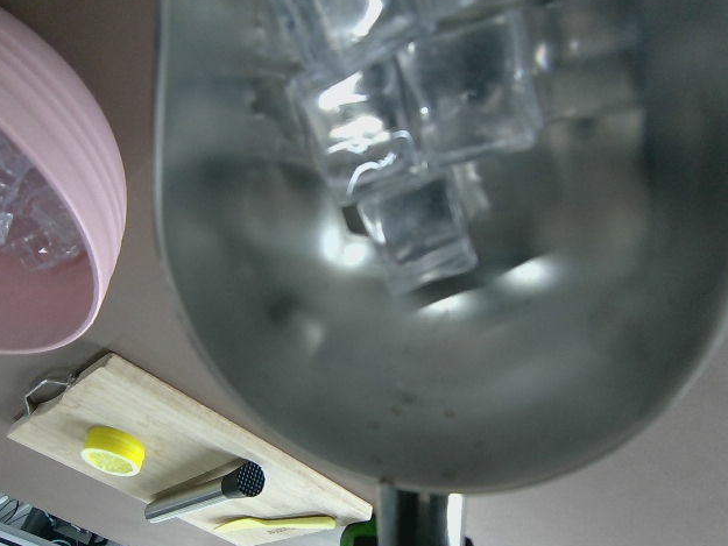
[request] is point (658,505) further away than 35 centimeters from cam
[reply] yes
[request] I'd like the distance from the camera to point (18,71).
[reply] 20.3 centimeters
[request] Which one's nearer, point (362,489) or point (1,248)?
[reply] point (1,248)
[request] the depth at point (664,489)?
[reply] 48.1 centimeters
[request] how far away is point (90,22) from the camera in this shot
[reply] 25.9 centimeters
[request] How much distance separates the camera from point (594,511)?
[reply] 52.9 centimeters
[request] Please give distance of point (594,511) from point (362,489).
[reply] 23.3 centimeters
